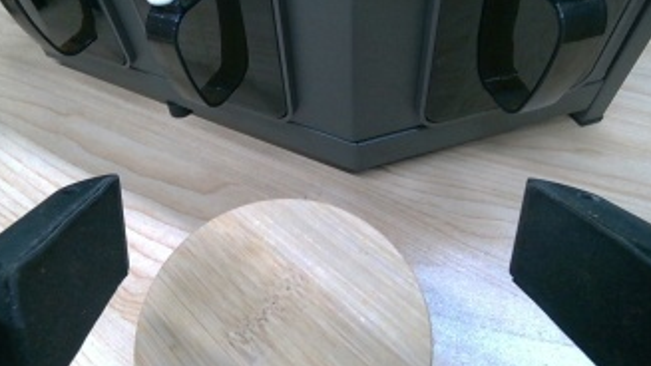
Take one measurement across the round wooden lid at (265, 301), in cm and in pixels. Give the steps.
True size ≈ 6.5 cm
Edge pixels: (146, 301), (423, 301)
Size in pixels = 423 - 146 = 277 px
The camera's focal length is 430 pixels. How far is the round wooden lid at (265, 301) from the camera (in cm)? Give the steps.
Depth = focal length × true size / size in pixels = 430 × 6.5 / 277 = 10.1 cm
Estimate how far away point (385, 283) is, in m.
0.101
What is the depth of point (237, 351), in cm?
9.6
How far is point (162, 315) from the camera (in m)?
0.103
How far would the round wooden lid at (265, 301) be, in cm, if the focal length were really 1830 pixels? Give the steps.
Depth = focal length × true size / size in pixels = 1830 × 6.5 / 277 = 42.9 cm
